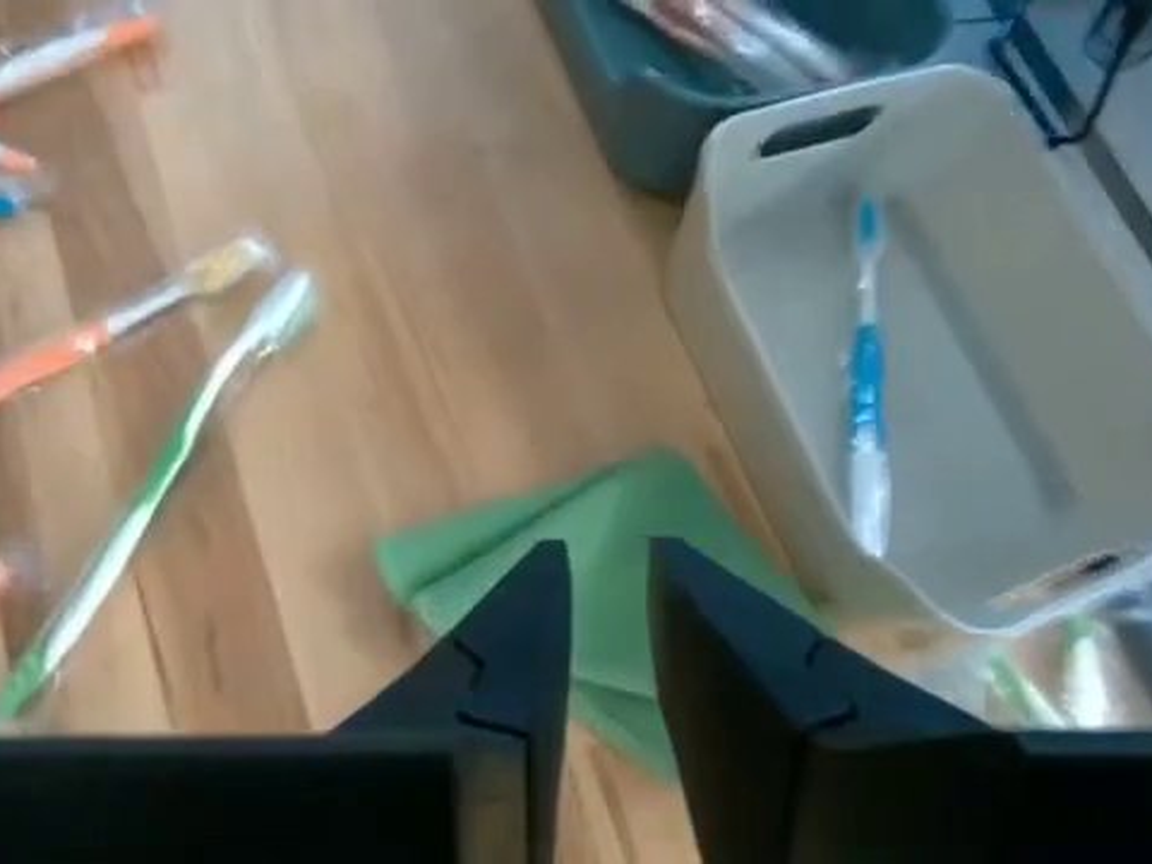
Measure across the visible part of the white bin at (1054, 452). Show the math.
Physical size ≈ 15.2 cm
Edges: (743, 458), (1097, 256)
Size in the image = √((1097 - 743)² + (458 - 256)²) = 408 px
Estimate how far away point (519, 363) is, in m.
0.322
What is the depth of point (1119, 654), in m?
0.312
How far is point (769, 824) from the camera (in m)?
0.063
